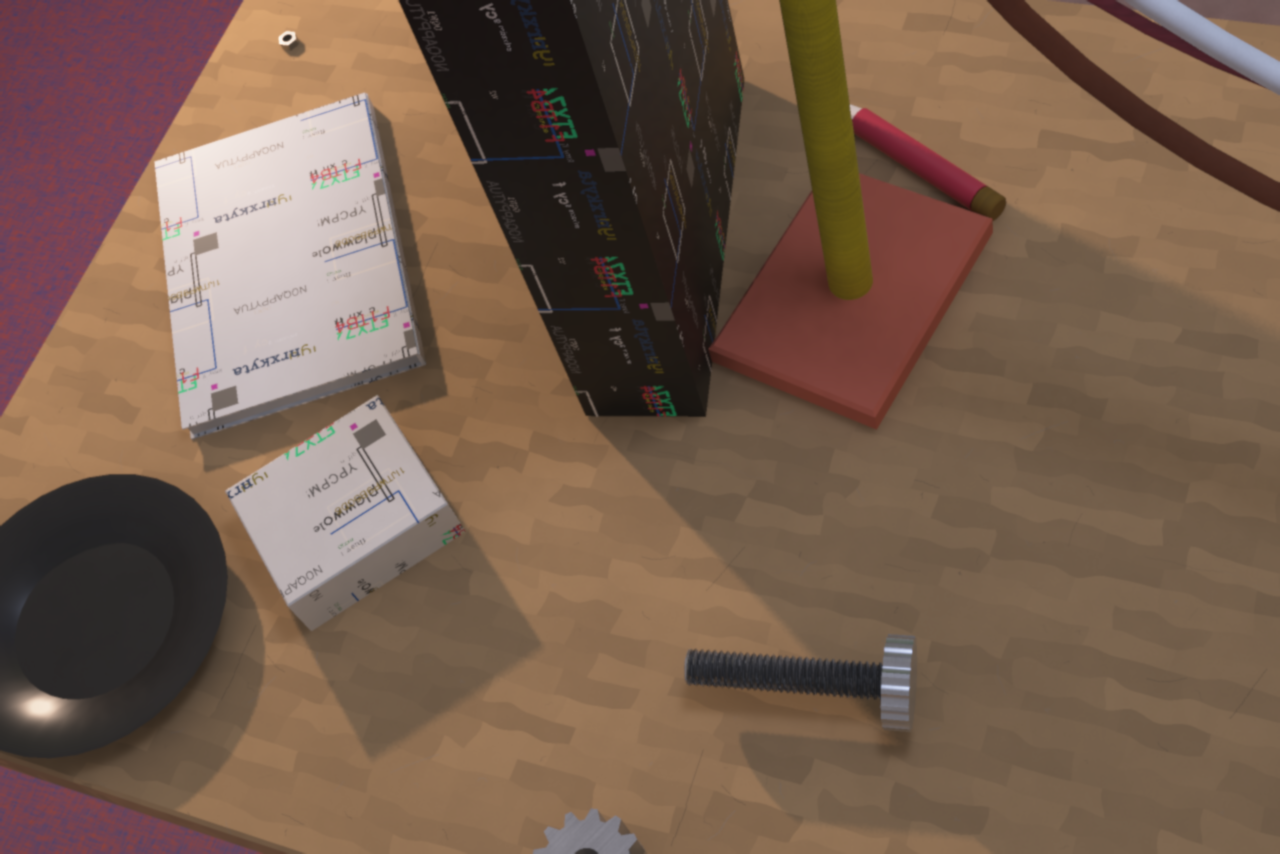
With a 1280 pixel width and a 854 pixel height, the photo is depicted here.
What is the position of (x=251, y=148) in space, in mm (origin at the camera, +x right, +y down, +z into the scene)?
(-212, -152, 888)

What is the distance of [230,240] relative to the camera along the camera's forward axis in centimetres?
85.8

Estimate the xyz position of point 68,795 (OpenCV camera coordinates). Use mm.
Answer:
(-557, 359, 1585)

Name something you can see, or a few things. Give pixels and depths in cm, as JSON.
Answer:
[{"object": "bolt", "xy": [819, 676], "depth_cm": 65.8}, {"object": "plate", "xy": [103, 610], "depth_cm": 76.8}]

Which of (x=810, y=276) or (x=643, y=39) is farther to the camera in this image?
(x=810, y=276)

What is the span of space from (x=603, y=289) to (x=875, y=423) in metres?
0.145

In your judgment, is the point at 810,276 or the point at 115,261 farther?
the point at 115,261

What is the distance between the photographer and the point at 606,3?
0.574 meters

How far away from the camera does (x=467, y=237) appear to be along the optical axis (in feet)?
2.762

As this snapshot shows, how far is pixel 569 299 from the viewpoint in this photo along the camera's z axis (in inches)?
26.96

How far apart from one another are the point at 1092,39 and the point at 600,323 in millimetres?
316

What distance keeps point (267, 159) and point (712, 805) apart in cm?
43.6

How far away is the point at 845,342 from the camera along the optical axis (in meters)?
0.747

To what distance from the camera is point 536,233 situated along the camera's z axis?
64.6 centimetres

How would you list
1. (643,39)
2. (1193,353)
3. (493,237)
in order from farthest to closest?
(493,237)
(1193,353)
(643,39)

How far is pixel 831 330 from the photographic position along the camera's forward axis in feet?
2.466

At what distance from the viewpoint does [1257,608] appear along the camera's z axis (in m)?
0.663

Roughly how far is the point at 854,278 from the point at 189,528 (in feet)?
1.093
